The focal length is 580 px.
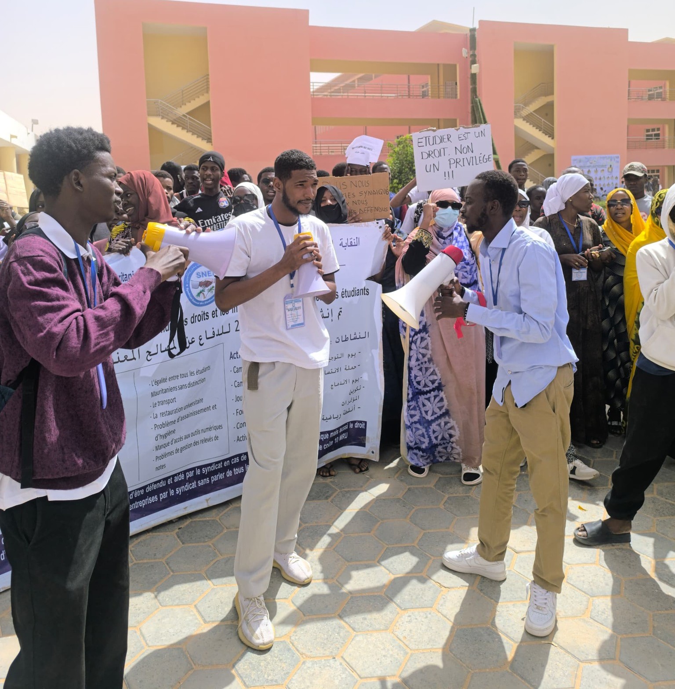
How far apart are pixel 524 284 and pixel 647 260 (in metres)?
0.82

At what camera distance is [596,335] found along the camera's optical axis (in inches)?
171

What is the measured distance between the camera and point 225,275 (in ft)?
7.92

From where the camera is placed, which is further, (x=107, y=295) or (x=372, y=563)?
(x=372, y=563)

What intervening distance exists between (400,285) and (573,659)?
2468 millimetres

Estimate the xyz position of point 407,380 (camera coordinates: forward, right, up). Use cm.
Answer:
(411, 49, -25)

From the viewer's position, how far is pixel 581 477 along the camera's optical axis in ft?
12.8

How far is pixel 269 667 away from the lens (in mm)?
2342

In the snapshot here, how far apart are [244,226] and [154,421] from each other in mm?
1416

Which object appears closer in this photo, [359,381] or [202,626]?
[202,626]

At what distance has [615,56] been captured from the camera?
2812 centimetres

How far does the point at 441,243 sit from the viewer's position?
3896 mm

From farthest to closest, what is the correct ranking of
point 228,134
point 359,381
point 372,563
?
1. point 228,134
2. point 359,381
3. point 372,563

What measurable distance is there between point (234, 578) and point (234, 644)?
0.45 m

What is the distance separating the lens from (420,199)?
509 centimetres

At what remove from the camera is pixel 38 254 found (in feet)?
4.75

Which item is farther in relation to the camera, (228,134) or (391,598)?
(228,134)

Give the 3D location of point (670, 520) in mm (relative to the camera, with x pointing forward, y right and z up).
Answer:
(3438, 1963, -1035)

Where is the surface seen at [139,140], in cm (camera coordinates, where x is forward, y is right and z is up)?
(2259, -766, 788)

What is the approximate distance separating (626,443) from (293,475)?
1.73 meters

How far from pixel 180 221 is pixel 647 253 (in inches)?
105

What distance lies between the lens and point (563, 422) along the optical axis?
2486 mm

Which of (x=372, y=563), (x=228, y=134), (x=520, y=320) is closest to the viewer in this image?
(x=520, y=320)
